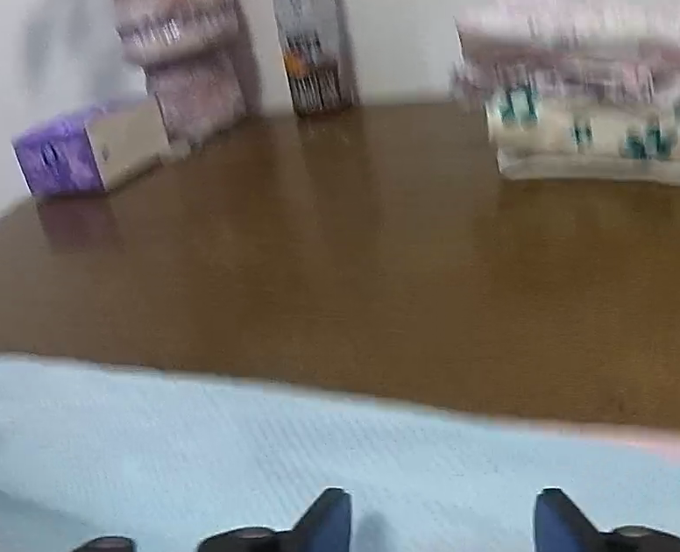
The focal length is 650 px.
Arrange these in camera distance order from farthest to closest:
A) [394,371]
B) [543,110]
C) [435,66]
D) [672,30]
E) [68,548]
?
1. [435,66]
2. [543,110]
3. [672,30]
4. [394,371]
5. [68,548]

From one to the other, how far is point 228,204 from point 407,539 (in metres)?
0.339

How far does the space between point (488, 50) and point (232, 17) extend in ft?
1.285

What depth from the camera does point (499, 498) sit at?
18.0cm

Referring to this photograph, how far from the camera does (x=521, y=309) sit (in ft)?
0.887

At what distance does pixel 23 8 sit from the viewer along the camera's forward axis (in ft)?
2.809

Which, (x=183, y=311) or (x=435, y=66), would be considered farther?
(x=435, y=66)

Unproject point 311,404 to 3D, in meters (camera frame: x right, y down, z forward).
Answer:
(-0.011, 0.047, 0.237)

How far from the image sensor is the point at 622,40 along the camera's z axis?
338 millimetres

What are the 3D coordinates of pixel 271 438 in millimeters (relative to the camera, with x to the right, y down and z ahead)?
(-25, 57, 226)

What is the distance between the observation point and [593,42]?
34.6 centimetres

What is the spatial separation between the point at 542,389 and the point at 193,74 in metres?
0.561

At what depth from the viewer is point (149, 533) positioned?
19.3cm

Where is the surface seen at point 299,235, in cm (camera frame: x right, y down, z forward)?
(-2.5, -2.4, 39.1)

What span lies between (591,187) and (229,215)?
0.241 meters

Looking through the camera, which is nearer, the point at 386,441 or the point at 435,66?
the point at 386,441

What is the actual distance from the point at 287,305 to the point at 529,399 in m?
0.137

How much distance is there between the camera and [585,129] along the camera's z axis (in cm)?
37.4

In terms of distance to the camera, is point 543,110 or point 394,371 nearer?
point 394,371

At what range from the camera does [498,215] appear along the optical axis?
360 millimetres

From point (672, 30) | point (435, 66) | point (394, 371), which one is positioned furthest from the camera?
point (435, 66)

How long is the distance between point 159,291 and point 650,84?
0.307m

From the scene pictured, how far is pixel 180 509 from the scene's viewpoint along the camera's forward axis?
202mm
